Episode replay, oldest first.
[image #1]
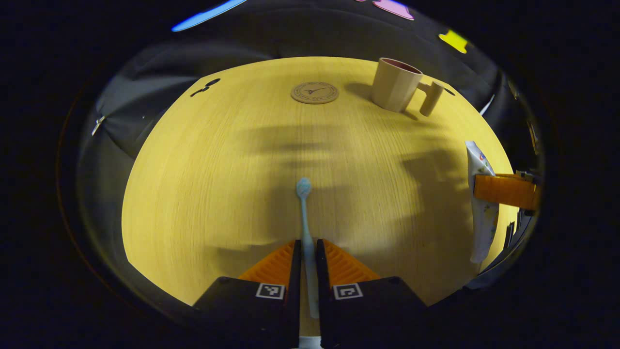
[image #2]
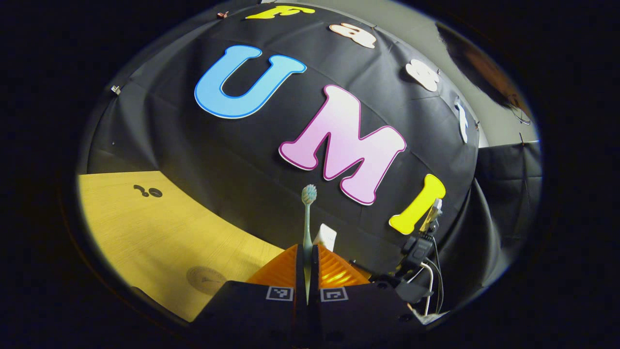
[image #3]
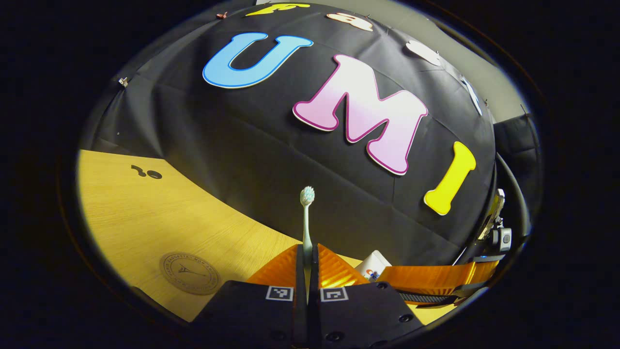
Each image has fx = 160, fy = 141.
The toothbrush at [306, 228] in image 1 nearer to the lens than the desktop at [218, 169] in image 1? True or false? true
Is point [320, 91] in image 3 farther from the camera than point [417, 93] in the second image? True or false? false
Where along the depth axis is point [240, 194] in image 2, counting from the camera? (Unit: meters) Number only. 0.448
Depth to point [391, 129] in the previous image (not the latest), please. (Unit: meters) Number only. 0.449
